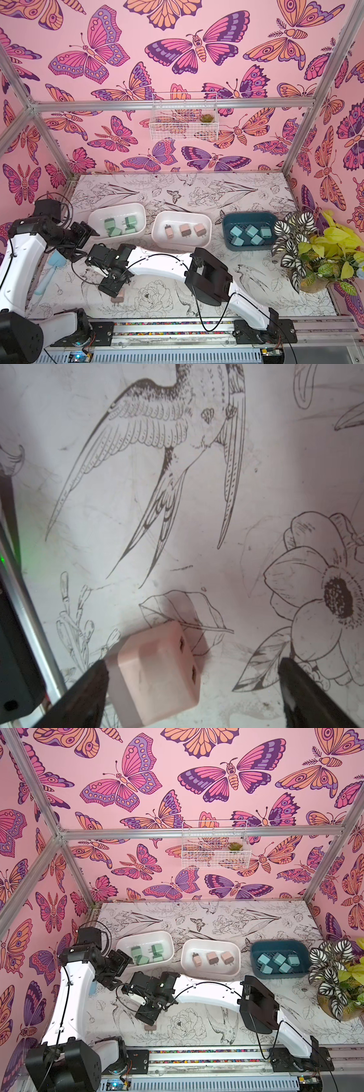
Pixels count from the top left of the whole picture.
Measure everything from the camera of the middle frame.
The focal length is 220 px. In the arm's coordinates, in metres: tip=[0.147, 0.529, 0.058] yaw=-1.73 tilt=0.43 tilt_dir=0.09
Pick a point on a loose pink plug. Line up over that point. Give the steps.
Loose pink plug: pixel (156, 682)
Going straight down, the gripper lands at: (203, 630)
Offset right in the image ≈ -0.022 m
Offset up in the image ≈ -0.017 m
Image right, in the arm's axes = (cos(yaw), sin(yaw)) = (cos(-1.73), sin(-1.73)) = (-0.159, -0.987)
Image up, in the arm's axes = (-sin(yaw), cos(yaw)) = (0.987, -0.159)
Move = offset right × image right + offset up × image up = -0.022 × (-0.159, -0.987) + (-0.017) × (0.987, -0.159) = (-0.013, 0.024) m
Goal = tip + move = (0.147, 0.529) + (-0.013, 0.024) = (0.134, 0.553) m
Distance to move = √((-0.013)² + 0.024²) = 0.027 m
Already lined up (within 0.02 m)? 0.027 ≥ 0.02, so no
